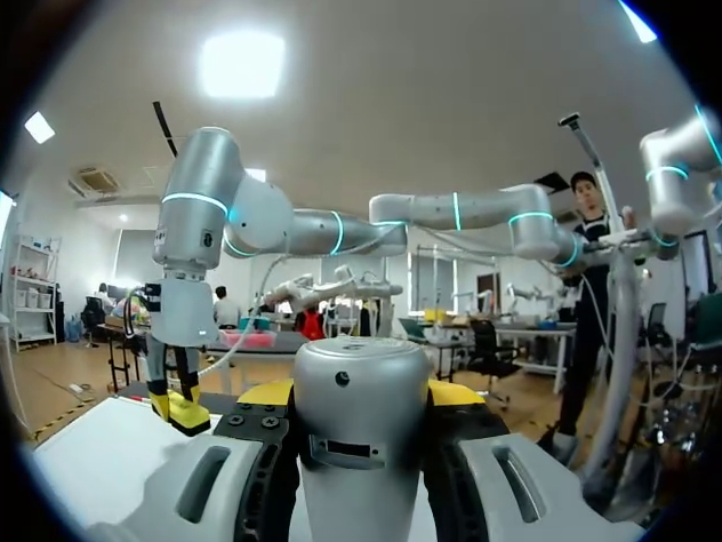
Input: Between point column 425, row 208 and the probe near column 360, row 420, which is nearer the lens?
Output: the probe near column 360, row 420
Input: How far is point column 257, row 356 to the probe near column 360, row 420? (Unit: feet) Round it.
Output: 4 feet
Input: Please give distance of point column 248, row 307 from point column 536, row 271. (Unit: feet) Round it.
Output: 18 feet
Input: Camera distance of point column 248, row 307? (Unit: feet) Round it.
Output: 14 feet
Input: Tell me how far into the scene point column 257, row 356 sits, measured from the camera. (Unit: feet) Round it.
Output: 4 feet
Input: Tell me the distance from the camera to point column 520, row 166. (Unit: feet) Round it.
Output: 7 feet
Input: Report the point-to-point distance between point column 478, row 172 and point column 261, row 130. (Unit: feet) Round it.
Output: 8 feet
Input: How much deeper does point column 536, row 271 sit in the image than point column 261, row 130? (Unit: feet) Round it.
Output: 6 feet
